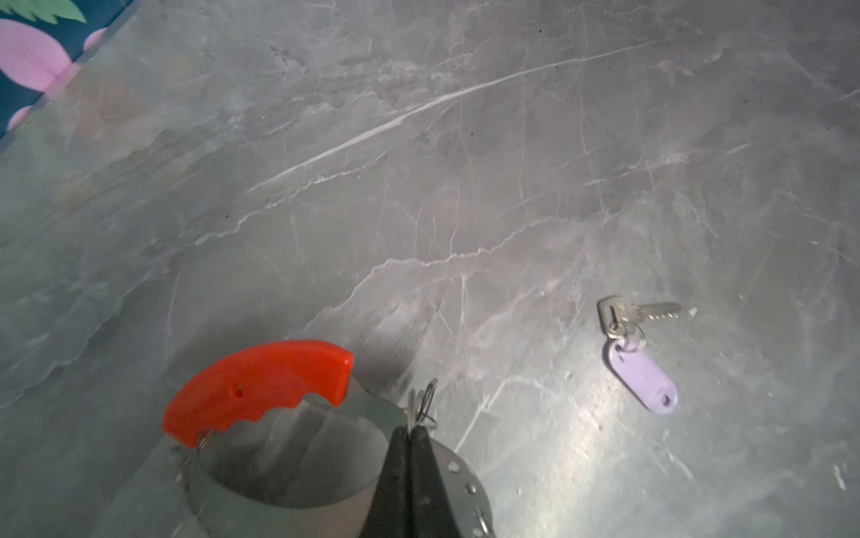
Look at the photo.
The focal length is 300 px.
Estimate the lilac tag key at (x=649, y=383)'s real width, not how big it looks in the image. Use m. It's about 0.023 m across.
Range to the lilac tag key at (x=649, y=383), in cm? About 18.5 cm from the camera.
